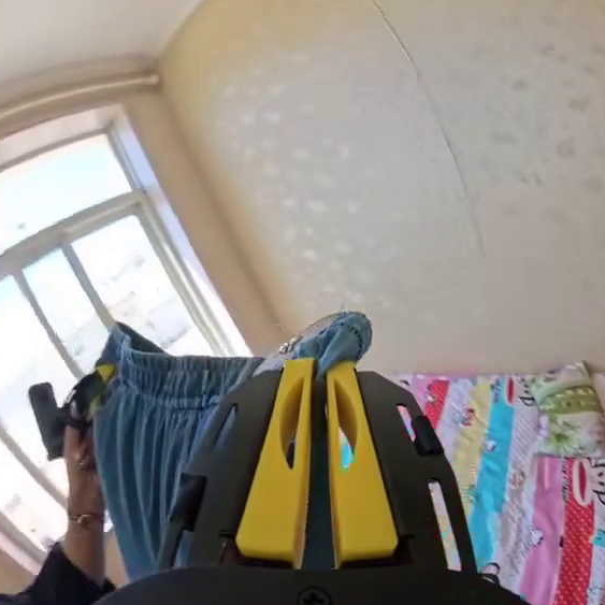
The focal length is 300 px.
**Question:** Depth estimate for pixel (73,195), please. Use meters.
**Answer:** 1.63 m

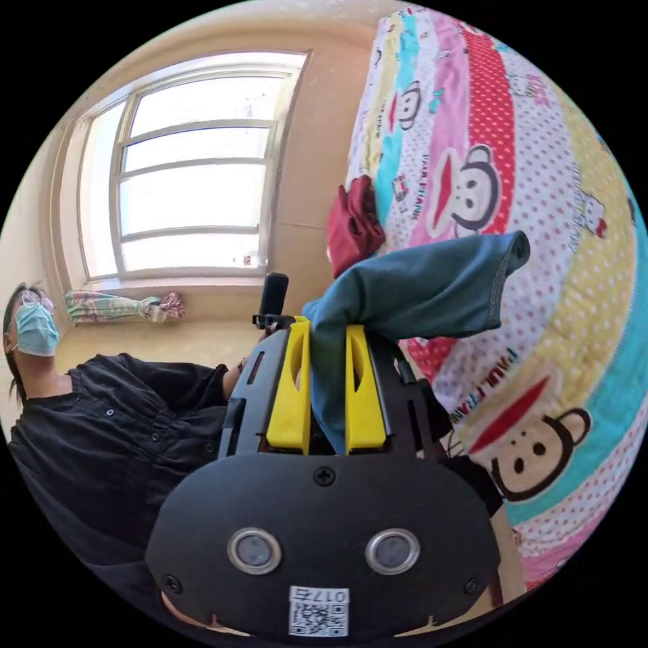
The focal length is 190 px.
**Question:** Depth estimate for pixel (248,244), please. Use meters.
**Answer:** 1.28 m

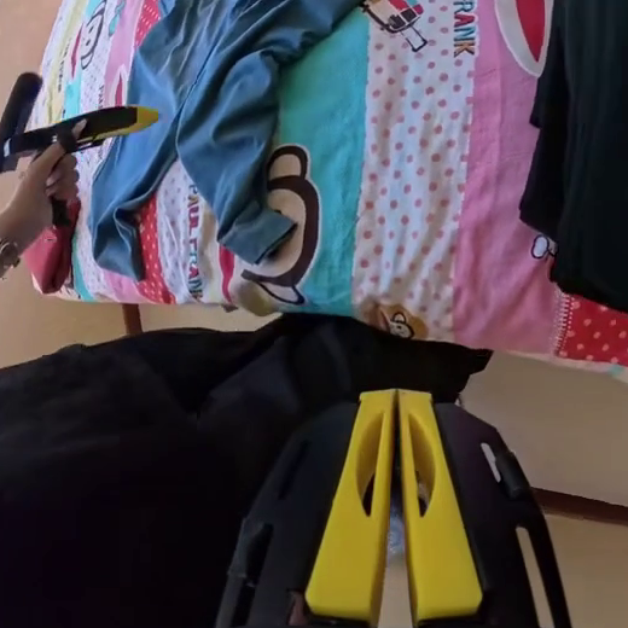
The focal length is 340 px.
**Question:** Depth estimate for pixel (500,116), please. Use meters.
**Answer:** 0.25 m

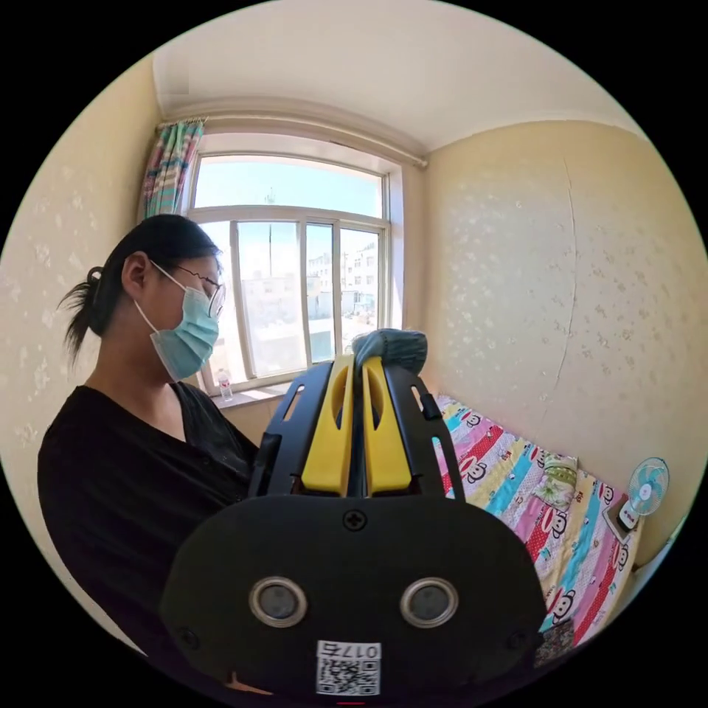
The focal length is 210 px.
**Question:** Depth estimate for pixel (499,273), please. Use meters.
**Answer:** 1.32 m

